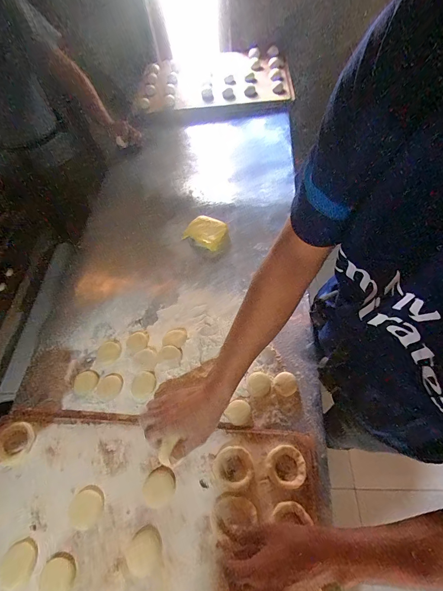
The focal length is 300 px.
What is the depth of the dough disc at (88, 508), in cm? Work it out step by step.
Edges: (86, 486), (86, 530)
Actual span ≈ 7.2 cm
Apparent span = 530 - 486 = 44 px
Distance = focal length * actual span / apparent span = 300 * 7.2 / 44 = 49.1 cm
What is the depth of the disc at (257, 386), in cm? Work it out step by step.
Edges: (259, 371), (259, 397)
Actual span ≈ 5.3 cm
Apparent span = 397 - 371 = 26 px
Distance = focal length * actual span / apparent span = 300 * 5.3 / 26 = 61.2 cm
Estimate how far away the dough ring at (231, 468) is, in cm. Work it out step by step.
Edges: (233, 445), (233, 491)
Actual span ≈ 7.8 cm
Apparent span = 491 - 445 = 46 px
Distance = focal length * actual span / apparent span = 300 * 7.8 / 46 = 50.9 cm
